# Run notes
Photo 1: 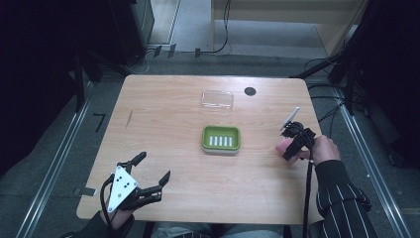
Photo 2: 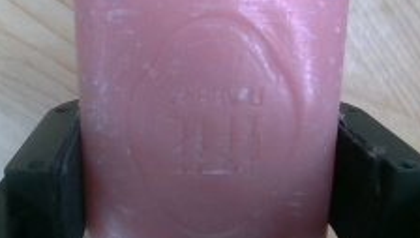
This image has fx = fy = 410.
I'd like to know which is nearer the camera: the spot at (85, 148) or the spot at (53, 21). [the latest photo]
Looks like the spot at (85, 148).

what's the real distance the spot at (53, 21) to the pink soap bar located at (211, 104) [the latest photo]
Just about 7.5 centimetres.

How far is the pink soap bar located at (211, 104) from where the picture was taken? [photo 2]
Maybe 7.2 centimetres.

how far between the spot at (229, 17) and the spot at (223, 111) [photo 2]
It comes to 1.6 centimetres.

